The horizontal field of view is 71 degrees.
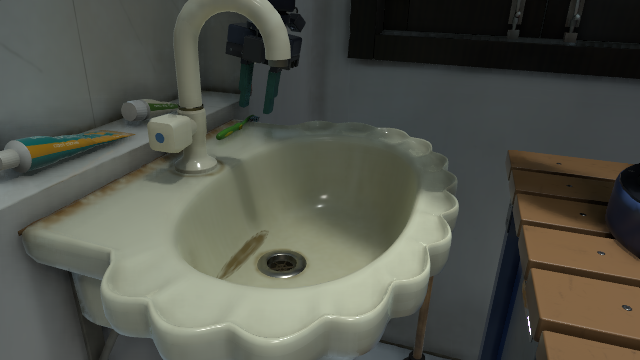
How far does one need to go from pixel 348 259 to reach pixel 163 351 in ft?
1.08

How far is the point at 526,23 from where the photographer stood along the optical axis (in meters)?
1.03

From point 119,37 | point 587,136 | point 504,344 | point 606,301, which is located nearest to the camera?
point 606,301

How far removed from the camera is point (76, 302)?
0.49 m

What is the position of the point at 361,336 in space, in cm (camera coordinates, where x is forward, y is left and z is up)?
(32.2, -3.0, -11.2)

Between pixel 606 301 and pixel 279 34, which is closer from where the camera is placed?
pixel 606 301

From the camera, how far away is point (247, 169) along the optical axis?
629 millimetres

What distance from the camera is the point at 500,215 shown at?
115.3 centimetres

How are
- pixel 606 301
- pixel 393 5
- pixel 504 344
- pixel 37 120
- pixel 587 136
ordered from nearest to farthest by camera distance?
pixel 606 301, pixel 37 120, pixel 504 344, pixel 587 136, pixel 393 5

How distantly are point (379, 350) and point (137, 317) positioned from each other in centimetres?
118.1

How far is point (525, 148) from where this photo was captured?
107.3cm

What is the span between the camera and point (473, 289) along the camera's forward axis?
1255 millimetres

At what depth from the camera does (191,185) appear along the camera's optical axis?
0.53 m

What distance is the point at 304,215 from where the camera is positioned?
0.70 meters

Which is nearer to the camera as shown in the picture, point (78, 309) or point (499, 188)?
point (78, 309)

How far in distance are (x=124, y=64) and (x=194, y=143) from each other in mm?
210

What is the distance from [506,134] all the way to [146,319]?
963 mm

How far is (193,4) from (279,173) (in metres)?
0.28

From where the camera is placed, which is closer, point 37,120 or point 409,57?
point 37,120

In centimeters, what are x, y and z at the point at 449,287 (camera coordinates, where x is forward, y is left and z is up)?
(127.6, -36.8, -30.6)

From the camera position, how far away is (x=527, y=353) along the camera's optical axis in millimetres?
440

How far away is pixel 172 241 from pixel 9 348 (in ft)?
0.62

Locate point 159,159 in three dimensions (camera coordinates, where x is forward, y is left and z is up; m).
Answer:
(0.590, 0.211, 0.027)
